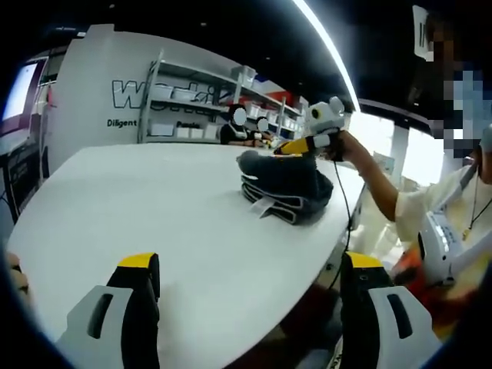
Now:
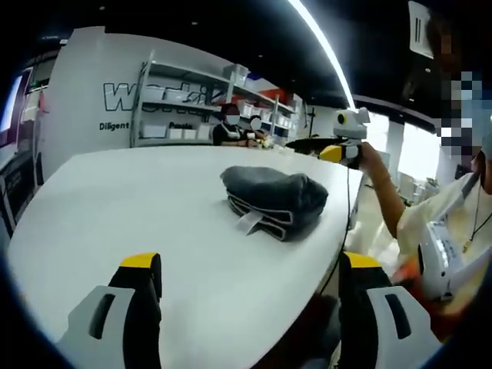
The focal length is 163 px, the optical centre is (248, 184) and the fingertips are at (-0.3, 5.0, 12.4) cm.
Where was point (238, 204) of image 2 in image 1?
[251, 191]
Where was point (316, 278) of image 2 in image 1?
[321, 260]
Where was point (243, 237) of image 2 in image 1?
[256, 221]
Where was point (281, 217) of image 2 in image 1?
[292, 202]
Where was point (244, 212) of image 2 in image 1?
[257, 198]
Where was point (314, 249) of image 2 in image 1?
[320, 234]
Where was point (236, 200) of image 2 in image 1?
[250, 187]
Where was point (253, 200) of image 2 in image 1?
[266, 185]
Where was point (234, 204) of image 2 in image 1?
[248, 190]
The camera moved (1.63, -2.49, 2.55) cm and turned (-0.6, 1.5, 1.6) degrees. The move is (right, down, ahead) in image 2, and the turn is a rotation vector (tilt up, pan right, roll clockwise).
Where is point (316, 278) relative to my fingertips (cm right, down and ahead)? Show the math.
In image 1: (321, 260)
Lens distortion: too large to triangulate
Depth by eye ~ 17.1 cm
Right of the camera ~ 8.7 cm
Down from the camera ~ 12.1 cm
Offset = (right, down, depth) - fingertips = (8.7, 12.1, 17.1) - (-0.3, 5.0, 12.4) = (9.0, 7.1, 4.7) cm
If I closed now, would that point be between the fingertips? no
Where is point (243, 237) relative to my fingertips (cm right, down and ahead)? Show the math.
In image 1: (256, 221)
Lens distortion: too large to triangulate
Depth by eye ~ 24.3 cm
Right of the camera ~ -0.8 cm
Down from the camera ~ 8.3 cm
Offset = (right, down, depth) - fingertips = (-0.8, 8.3, 24.3) - (-0.3, 5.0, 12.4) = (-0.5, 3.3, 11.9) cm
If I closed now, would that point be between the fingertips? no
